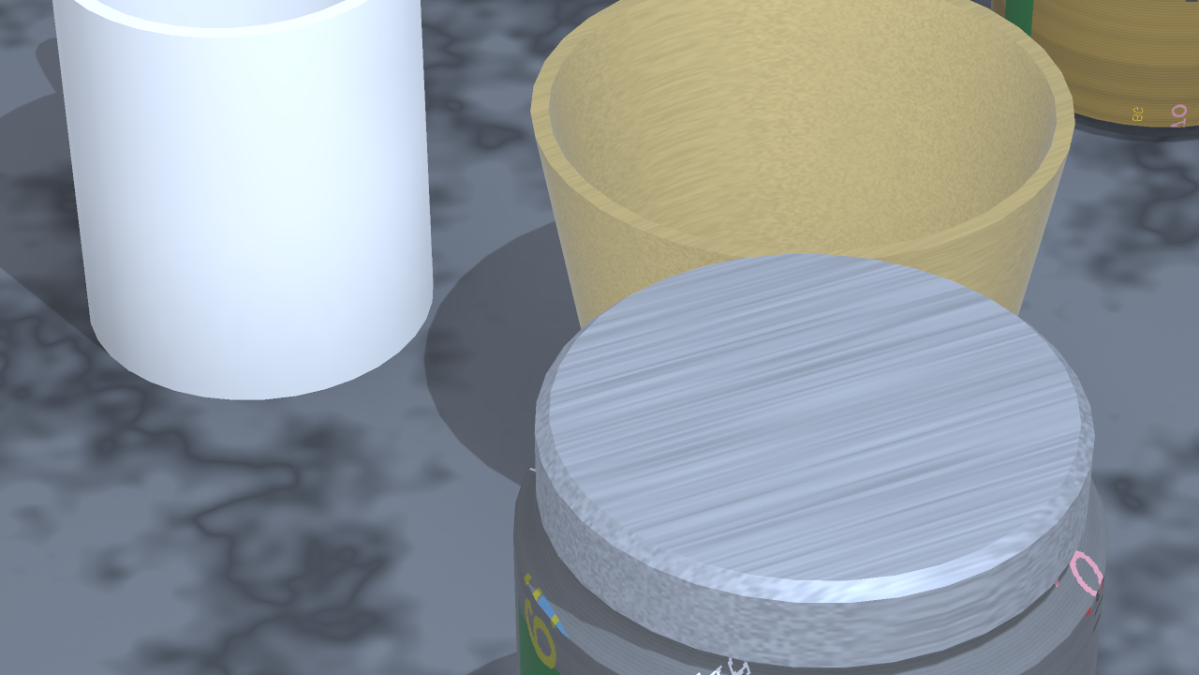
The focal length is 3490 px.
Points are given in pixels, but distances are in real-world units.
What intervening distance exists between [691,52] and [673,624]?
18.6 cm

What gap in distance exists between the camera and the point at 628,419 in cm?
47.1

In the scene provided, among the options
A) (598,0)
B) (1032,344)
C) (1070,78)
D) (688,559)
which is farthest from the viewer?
(598,0)

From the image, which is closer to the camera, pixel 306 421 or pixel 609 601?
pixel 609 601

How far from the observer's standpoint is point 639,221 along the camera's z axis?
1.816 feet

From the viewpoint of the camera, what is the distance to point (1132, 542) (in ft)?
1.994

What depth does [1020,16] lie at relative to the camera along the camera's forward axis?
27.89 inches

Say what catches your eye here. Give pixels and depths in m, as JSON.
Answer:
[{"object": "jar", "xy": [809, 484], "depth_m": 0.459}]

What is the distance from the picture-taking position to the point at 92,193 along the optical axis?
0.631 m

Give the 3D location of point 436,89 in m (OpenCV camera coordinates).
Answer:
(-0.034, -0.052, 0.726)

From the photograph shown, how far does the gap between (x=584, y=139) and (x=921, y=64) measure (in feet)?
0.204

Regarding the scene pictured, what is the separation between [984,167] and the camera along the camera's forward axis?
60.9 centimetres

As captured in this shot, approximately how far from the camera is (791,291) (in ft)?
1.621

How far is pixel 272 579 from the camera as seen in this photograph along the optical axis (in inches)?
23.68

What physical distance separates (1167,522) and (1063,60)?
0.417 ft

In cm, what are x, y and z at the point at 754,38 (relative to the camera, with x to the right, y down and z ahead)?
(2.8, -5.3, 61.9)

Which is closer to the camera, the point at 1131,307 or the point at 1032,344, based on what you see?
the point at 1032,344

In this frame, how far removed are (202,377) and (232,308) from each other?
18 millimetres
